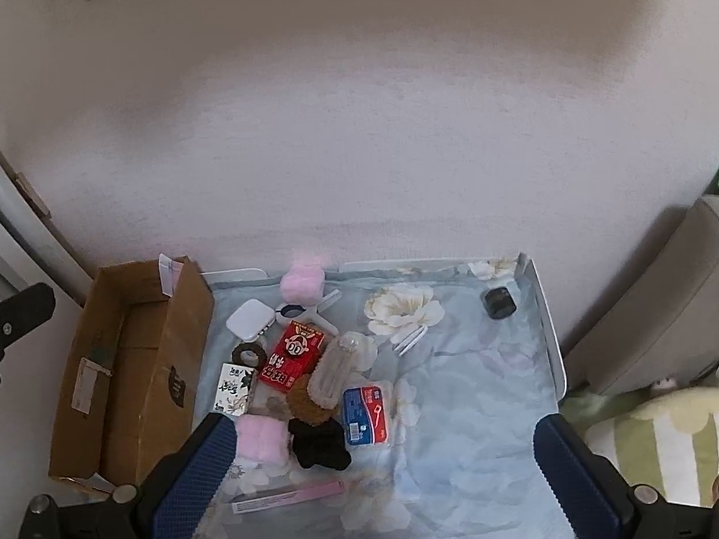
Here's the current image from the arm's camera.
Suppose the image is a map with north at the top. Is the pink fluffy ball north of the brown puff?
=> Yes
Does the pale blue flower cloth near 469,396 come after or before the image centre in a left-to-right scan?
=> After
